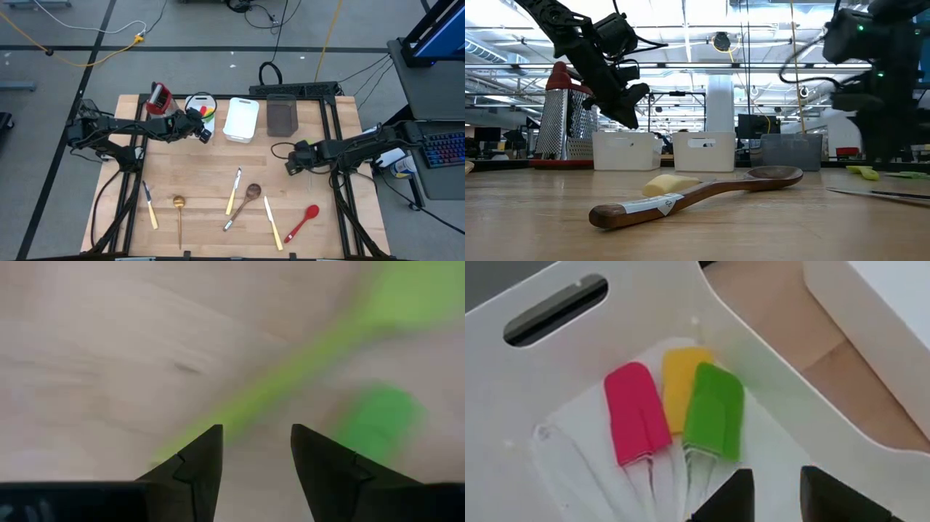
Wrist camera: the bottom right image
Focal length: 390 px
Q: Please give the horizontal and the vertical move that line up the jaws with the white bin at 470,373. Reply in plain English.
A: Slide 13.2 centimetres left and 1.2 centimetres up.
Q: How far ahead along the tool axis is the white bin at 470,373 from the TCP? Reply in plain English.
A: Looks like 7.5 centimetres.
